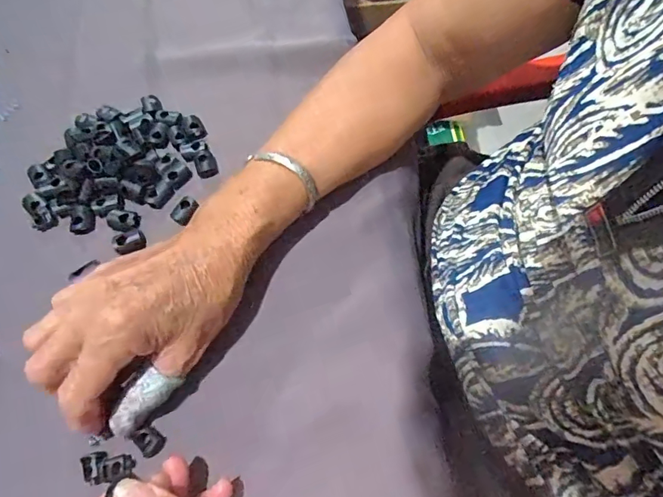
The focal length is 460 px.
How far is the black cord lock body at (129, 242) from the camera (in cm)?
33.0
